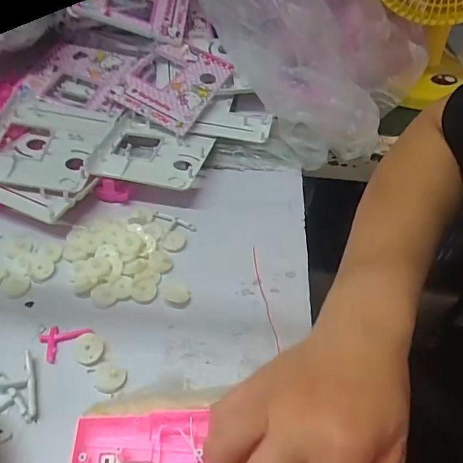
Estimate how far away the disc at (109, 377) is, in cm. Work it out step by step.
Endpoints: (95, 378), (127, 378)
Physical size ≈ 2.4 cm
Size in the image = 127 - 95 = 32 px
Focal length ≈ 430 px
Distance from the camera = focal length · physical size / size in the image = 430 · 2.4 / 32 = 32.2 cm
